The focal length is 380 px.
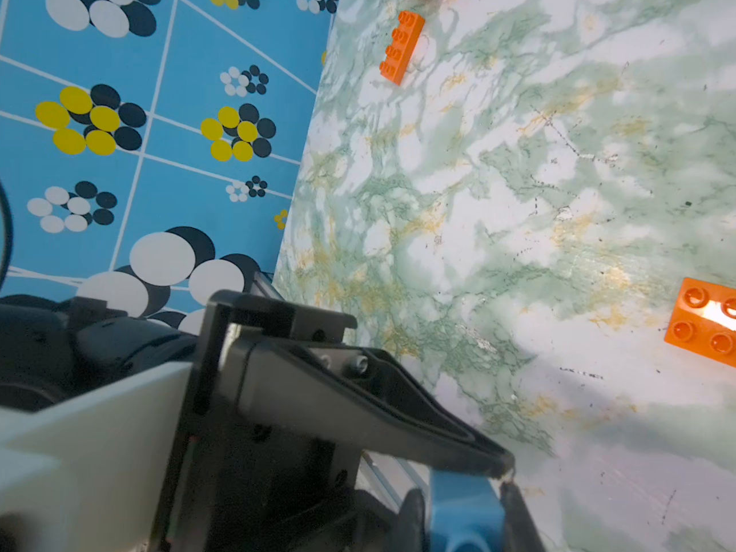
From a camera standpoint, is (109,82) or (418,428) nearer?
(418,428)

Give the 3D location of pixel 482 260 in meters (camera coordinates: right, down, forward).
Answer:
(0.088, -0.011, 0.279)

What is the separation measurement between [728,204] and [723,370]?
7.5 cm

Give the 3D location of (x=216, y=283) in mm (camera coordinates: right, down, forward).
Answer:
(-234, 13, 682)

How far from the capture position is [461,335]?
0.28 metres

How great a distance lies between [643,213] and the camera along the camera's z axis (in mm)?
187

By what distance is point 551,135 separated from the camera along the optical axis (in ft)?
0.80

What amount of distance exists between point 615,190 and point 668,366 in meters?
0.10

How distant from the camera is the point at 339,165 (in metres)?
0.50

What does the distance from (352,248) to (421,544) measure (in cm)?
37.4

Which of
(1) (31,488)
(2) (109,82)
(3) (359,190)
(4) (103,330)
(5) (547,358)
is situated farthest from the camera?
(2) (109,82)

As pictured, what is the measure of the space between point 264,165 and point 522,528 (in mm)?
650

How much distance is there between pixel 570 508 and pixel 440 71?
0.34 metres

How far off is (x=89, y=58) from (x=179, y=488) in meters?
0.58

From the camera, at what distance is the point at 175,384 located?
0.441 feet

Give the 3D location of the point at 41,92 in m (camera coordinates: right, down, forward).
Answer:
(-0.367, -0.196, 0.542)

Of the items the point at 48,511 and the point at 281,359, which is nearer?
the point at 48,511

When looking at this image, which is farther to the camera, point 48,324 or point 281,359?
point 48,324

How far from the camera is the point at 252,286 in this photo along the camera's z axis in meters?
0.70

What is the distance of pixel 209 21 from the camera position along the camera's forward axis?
583 mm

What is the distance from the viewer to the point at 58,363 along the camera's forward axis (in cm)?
16.7

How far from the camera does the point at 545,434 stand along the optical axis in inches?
8.51

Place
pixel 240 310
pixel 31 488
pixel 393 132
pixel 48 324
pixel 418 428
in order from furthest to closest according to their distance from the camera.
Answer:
1. pixel 393 132
2. pixel 48 324
3. pixel 240 310
4. pixel 418 428
5. pixel 31 488
